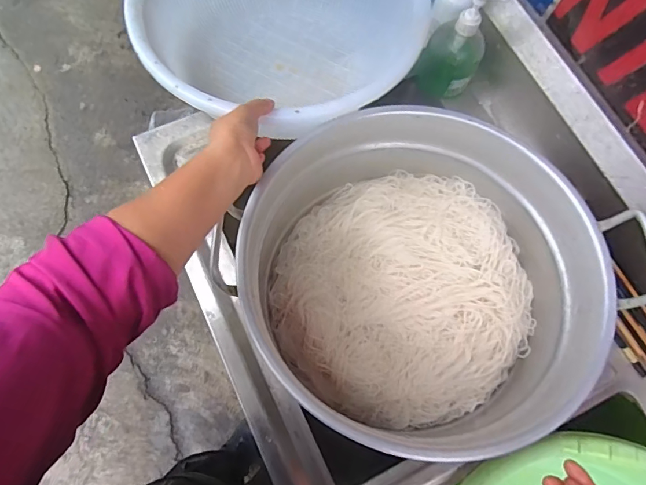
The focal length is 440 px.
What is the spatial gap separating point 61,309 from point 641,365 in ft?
2.366

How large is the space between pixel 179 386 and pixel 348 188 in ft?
2.976

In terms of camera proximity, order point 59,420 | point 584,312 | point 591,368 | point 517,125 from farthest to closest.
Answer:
point 517,125, point 584,312, point 591,368, point 59,420

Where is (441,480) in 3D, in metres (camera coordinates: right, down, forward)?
(0.151, 0.305, 0.573)

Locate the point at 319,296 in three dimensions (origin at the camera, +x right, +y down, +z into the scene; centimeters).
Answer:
(-0.8, 8.5, 68.8)

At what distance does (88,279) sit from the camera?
0.312 metres

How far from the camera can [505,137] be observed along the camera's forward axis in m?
0.624

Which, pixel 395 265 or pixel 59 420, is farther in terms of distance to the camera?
pixel 395 265

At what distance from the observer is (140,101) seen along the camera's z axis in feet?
5.283

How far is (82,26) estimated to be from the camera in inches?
67.58

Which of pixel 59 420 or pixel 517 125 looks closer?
pixel 59 420

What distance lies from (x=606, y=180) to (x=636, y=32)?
7.23 inches

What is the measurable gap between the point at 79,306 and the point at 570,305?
57.4 centimetres

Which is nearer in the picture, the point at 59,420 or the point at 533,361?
the point at 59,420

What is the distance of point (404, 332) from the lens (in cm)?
65.0

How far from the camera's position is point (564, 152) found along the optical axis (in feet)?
2.176

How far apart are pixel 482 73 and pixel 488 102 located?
4.9cm

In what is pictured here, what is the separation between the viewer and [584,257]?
57.8 cm

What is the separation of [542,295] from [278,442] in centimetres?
42.8

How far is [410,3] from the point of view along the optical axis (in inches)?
25.21

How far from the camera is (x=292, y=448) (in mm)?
562

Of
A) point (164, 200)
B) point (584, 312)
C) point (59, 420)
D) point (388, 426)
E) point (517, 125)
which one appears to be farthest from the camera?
point (517, 125)

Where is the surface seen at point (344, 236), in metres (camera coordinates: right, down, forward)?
(0.033, -0.009, 0.715)
